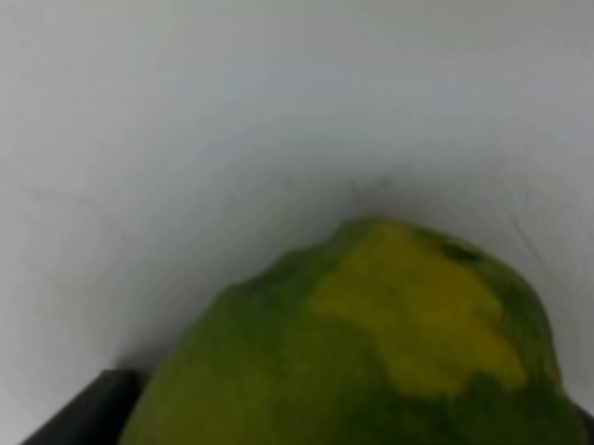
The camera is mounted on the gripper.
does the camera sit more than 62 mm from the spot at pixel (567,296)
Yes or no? Yes
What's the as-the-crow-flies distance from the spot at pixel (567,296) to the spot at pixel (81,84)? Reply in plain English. Looks like 105 mm.
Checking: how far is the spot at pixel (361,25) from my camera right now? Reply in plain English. Looks like 127 mm.
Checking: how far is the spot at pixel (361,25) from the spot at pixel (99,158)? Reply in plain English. About 56 mm apart.
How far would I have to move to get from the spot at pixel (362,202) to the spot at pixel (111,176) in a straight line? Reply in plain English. That's roughly 49 mm.
